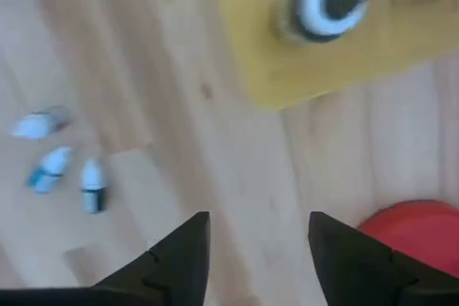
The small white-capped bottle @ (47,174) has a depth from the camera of 25.2 cm.
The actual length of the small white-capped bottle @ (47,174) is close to 4.6 cm.
